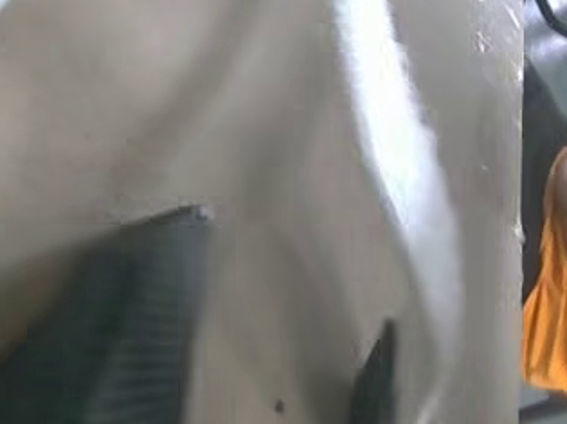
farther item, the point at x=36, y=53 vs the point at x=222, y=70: The point at x=222, y=70
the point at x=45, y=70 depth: 10.3 centimetres
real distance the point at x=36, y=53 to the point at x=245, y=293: 4.7 centimetres
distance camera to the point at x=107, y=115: 10.8 centimetres
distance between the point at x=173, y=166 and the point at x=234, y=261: 1.8 centimetres
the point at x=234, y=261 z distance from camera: 11.6 centimetres
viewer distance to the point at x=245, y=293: 11.5 centimetres
